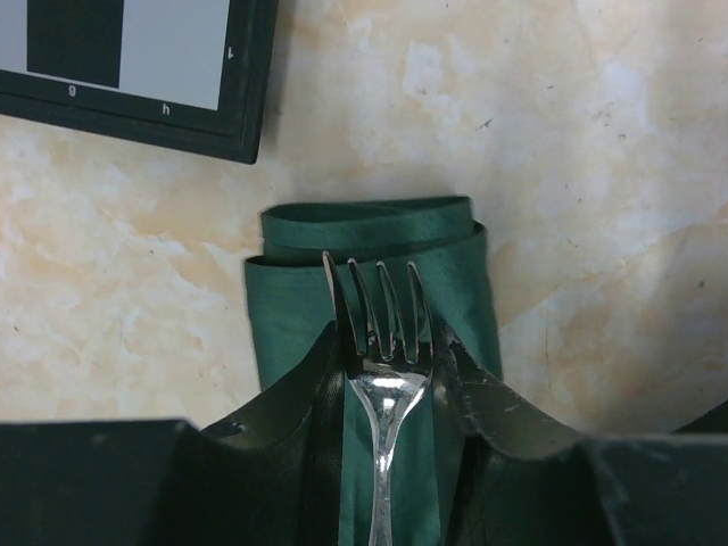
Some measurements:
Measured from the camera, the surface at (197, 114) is 6.4 inches away.
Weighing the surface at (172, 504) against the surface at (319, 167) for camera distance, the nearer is the surface at (172, 504).
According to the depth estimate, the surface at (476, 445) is 2.6 inches from the camera.
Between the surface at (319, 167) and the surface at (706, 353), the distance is 6.0 inches.
